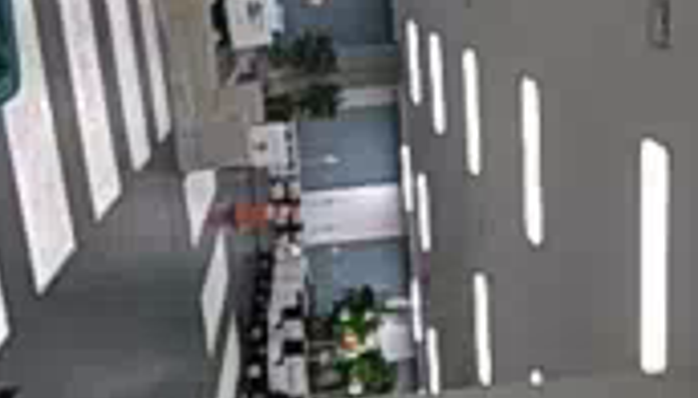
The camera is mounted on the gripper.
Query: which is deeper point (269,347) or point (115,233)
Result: Point (269,347).
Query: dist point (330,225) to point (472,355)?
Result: 3.49 m.
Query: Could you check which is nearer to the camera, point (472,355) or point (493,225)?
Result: Point (493,225).
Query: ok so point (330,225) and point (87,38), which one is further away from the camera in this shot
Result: Point (330,225).
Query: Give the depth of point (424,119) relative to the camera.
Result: 11.29 m.
